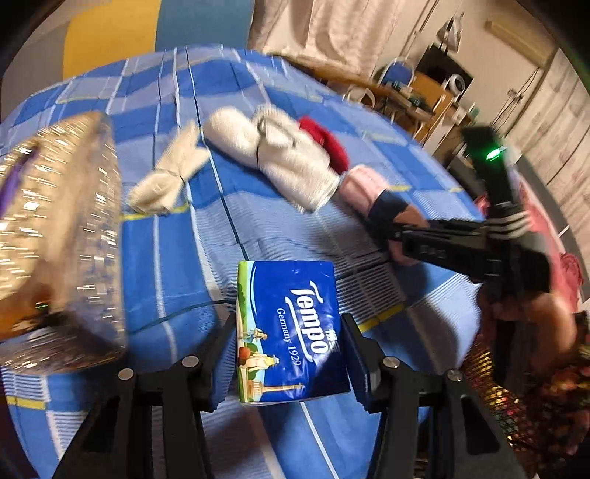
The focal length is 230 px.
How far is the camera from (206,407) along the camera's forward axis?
62 mm

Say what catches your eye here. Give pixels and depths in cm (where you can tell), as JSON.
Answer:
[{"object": "clear glittery box", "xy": [63, 236]}, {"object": "blue Tempo tissue pack", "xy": [291, 332], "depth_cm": 10.2}]

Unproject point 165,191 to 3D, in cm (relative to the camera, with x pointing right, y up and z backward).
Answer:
(-11.1, 5.9, -17.4)

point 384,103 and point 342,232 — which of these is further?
point 384,103

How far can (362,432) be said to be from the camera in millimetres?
128

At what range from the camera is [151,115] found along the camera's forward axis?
0.879 ft

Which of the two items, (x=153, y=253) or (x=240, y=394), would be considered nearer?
(x=240, y=394)

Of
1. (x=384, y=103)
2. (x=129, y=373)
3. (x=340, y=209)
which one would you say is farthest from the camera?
(x=384, y=103)

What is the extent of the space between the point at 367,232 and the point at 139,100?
1.767ft

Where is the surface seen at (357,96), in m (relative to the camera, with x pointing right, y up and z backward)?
(0.357, 0.848, -0.935)

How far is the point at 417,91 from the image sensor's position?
1350 mm

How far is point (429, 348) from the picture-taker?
0.183 meters

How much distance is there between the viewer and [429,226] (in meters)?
0.201

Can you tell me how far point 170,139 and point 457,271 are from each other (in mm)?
336

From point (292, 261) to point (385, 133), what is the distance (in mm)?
506

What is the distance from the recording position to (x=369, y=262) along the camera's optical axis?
0.712 feet

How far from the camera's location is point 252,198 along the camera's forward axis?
222mm

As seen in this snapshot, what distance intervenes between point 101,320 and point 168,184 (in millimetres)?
138
